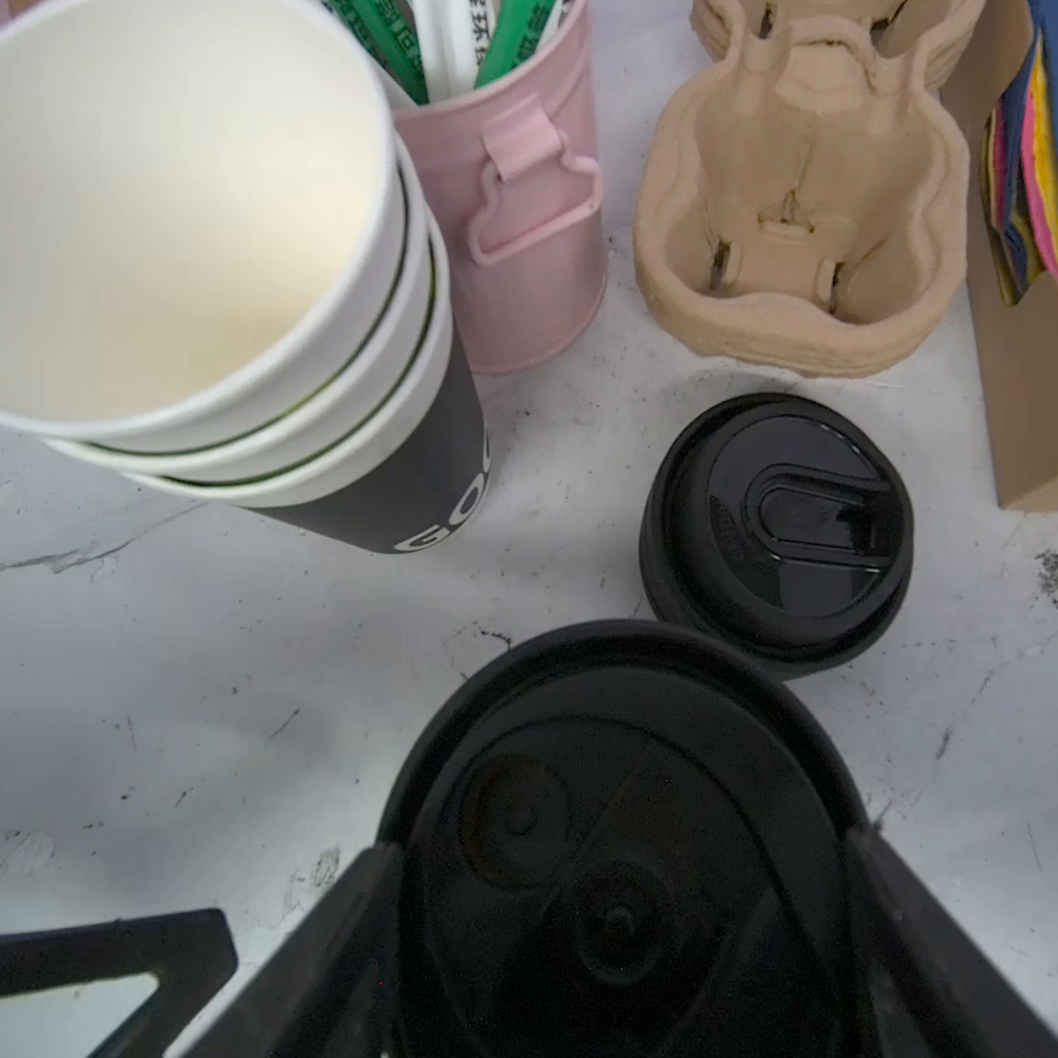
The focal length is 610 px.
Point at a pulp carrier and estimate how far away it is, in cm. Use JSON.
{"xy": [803, 211], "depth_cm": 24.5}
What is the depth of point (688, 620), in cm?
19.1
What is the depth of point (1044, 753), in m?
0.213
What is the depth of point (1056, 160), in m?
0.209
